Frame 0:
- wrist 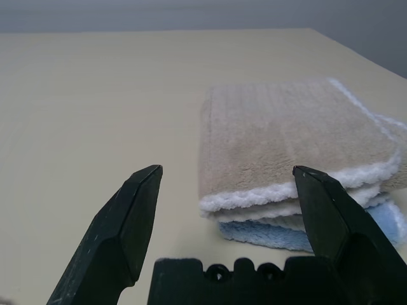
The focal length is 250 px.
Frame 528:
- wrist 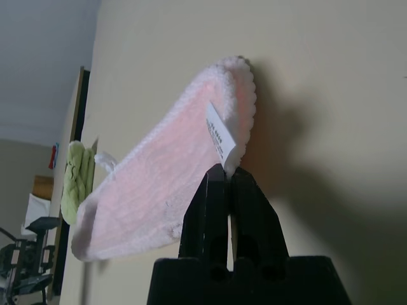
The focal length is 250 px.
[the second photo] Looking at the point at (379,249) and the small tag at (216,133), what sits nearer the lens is the point at (379,249).
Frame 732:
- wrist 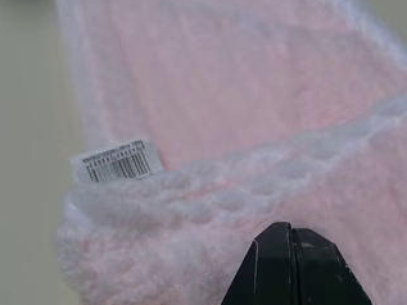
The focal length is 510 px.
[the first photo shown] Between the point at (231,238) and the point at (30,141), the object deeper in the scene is the point at (30,141).
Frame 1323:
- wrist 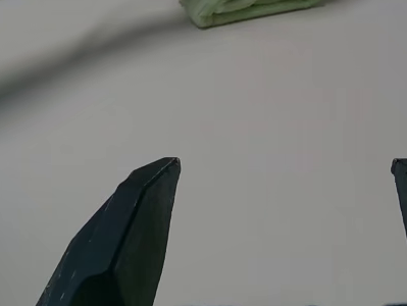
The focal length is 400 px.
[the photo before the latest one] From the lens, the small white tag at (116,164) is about 184 millimeters away.
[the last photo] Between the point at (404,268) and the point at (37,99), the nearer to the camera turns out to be the point at (404,268).
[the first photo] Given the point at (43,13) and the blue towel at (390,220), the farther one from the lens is the point at (43,13).
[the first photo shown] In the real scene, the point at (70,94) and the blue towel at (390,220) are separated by 469 millimeters, point to point.
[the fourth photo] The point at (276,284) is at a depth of 188 millimeters.
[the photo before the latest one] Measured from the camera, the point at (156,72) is 189 millimeters away.
